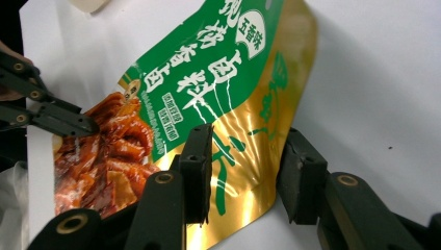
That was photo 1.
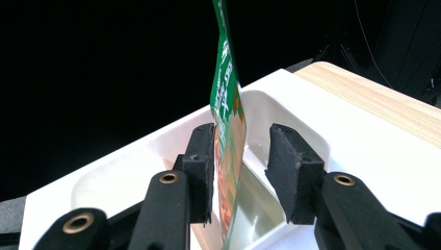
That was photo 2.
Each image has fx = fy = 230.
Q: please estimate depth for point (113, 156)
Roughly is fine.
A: Approx. 244mm.
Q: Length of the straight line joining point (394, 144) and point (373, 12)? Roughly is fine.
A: Approx. 1091mm.
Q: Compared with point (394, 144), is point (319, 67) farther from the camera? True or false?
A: True.
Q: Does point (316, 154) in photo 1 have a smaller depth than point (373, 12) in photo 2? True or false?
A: True.
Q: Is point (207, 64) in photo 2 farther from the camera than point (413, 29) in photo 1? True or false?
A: True.
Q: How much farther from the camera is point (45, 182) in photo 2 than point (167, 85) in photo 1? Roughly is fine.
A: 874mm.
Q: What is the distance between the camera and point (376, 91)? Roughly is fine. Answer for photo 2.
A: Approx. 410mm.
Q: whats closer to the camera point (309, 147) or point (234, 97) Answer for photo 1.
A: Point (309, 147).
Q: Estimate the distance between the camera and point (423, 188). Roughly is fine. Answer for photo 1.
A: Approx. 93mm.
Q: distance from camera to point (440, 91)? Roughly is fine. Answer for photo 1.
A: Approx. 102mm.
